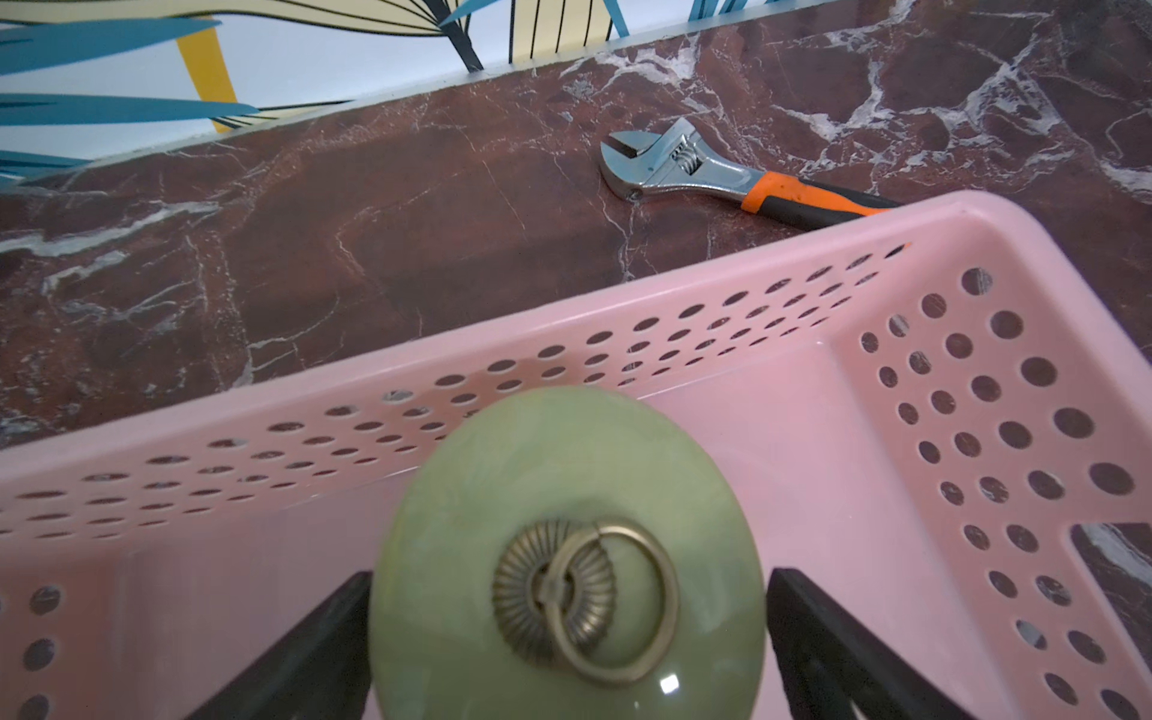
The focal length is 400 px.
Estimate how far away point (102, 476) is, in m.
0.103
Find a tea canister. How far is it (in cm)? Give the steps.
Pixel: (562, 493)
Edge pixels: (381, 553), (758, 553)
Span in the image = 758 - 381 = 377 px
Real span: about 7.6 cm
Depth = focal length * real span / span in the image = 400 * 7.6 / 377 = 8.1 cm
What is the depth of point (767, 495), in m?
0.169
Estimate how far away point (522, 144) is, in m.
0.235
